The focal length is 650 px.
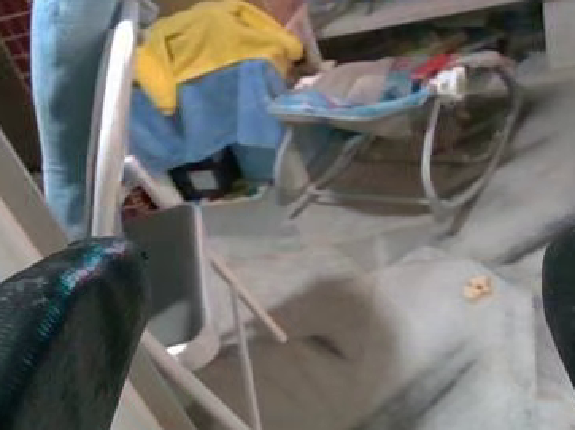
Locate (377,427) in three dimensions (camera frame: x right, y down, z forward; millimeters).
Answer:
(147, 348, 1045)

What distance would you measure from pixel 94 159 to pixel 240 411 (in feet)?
2.202

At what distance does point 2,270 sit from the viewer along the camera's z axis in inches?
20.15

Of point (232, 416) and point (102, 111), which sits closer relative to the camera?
point (102, 111)

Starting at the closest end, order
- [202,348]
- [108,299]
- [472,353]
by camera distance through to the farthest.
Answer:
[108,299] → [202,348] → [472,353]

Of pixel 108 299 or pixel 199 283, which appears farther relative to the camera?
pixel 199 283

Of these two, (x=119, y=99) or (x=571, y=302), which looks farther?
(x=119, y=99)

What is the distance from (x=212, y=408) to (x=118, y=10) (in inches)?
18.84

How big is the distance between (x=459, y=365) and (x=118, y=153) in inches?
28.49

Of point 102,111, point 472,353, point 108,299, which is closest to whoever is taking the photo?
point 108,299

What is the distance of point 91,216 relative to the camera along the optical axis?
2.133 feet

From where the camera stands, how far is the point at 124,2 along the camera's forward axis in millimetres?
735

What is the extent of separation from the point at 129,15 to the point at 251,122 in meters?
0.803

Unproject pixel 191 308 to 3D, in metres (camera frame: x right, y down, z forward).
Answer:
(-0.122, 0.120, 0.827)

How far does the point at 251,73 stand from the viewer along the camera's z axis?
4.919ft

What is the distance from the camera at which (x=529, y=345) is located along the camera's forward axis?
108.4 centimetres

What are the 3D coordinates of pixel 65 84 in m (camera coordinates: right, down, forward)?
(-0.233, -0.137, 0.694)

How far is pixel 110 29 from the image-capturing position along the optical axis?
0.706 meters

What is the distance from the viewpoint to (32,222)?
0.575 metres

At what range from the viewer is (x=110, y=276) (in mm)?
84

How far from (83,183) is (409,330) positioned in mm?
693

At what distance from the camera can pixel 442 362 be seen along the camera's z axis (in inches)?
43.92

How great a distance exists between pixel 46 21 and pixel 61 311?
26.67 inches
